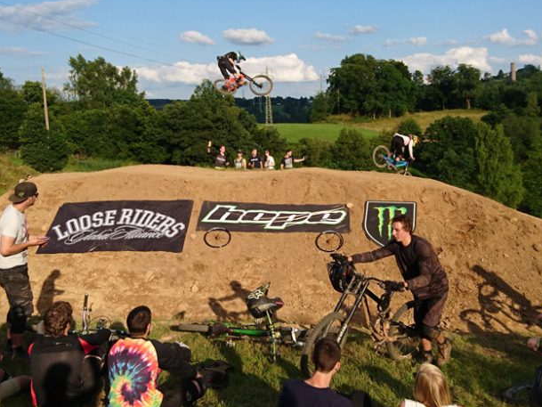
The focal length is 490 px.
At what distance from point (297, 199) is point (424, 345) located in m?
8.90

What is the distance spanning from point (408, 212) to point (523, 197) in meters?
46.1

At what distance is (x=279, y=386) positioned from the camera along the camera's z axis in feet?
24.9

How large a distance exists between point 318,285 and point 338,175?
5088 mm

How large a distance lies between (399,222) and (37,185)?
1489cm

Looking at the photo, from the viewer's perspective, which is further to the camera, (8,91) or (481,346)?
(8,91)

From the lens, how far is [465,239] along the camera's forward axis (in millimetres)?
14647

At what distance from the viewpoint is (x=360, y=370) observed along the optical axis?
8.08 meters

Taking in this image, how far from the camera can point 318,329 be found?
762cm

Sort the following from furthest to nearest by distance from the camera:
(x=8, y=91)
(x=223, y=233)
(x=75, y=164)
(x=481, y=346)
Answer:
(x=8, y=91)
(x=75, y=164)
(x=223, y=233)
(x=481, y=346)

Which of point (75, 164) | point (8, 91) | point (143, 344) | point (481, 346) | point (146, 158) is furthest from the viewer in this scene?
point (8, 91)

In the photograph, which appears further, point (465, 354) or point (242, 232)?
point (242, 232)

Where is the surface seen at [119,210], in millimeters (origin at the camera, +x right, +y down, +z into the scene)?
(-5023, 226, 16224)

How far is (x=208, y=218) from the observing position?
15999 mm

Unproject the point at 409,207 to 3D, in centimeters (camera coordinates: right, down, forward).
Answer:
(436, 13, 1566)

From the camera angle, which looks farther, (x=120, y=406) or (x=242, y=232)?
(x=242, y=232)

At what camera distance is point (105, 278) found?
1403cm

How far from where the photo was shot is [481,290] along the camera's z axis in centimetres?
1287

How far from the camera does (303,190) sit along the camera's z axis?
1697 cm

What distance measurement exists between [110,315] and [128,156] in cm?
5104

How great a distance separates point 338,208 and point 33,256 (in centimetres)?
952

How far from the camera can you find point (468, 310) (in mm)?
12206

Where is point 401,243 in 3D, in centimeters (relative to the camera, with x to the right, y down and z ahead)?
(213, 65, 815)
